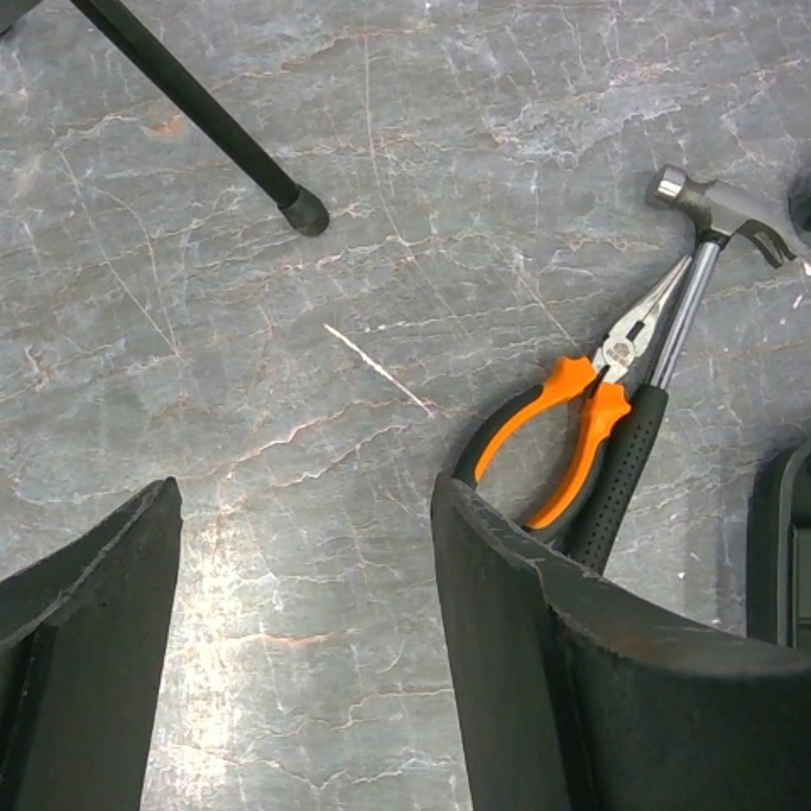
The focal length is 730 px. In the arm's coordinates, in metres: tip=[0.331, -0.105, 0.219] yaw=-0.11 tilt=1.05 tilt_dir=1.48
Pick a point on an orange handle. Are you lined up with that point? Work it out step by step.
Orange handle: pixel (605, 409)
Going straight down, the gripper lands at: (323, 520)
Error right in the image ≈ 0.130 m
Error up in the image ≈ 0.050 m
Image right, in the arm's axes = (cos(yaw), sin(yaw)) = (cos(-0.11), sin(-0.11)) = (0.994, -0.110)
Image up, in the arm's axes = (-sin(yaw), cos(yaw)) = (0.110, 0.994)
Move = error right × image right + error up × image up = 0.130 × (0.994, -0.110) + 0.050 × (0.110, 0.994) = (0.135, 0.035) m
New position = tip + move = (0.331, -0.105) + (0.135, 0.035) = (0.466, -0.070) m
Length of the move = √(0.135² + 0.035²) = 0.139 m
Lined up (within 0.02 m)? 0.139 ≥ 0.02, so no
